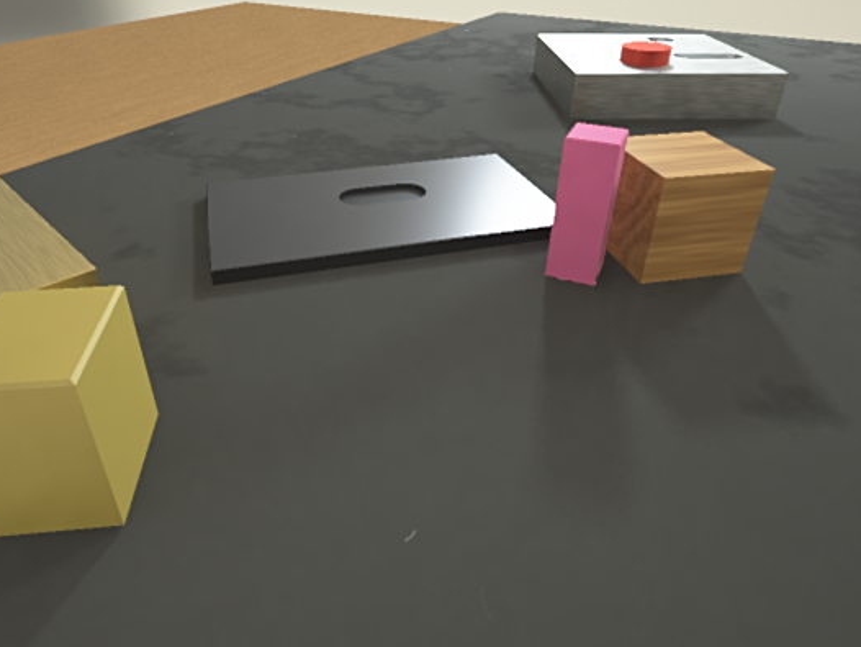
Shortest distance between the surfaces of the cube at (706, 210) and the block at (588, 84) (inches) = 7.7
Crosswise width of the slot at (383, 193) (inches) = 1.0
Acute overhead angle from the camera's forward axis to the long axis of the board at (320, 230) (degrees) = 71
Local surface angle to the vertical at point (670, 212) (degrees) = 0
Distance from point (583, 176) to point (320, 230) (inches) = 5.3
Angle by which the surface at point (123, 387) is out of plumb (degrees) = 0
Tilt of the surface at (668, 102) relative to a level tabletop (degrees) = 90
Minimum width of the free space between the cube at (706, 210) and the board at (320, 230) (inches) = 0.4
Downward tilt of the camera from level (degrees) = 35
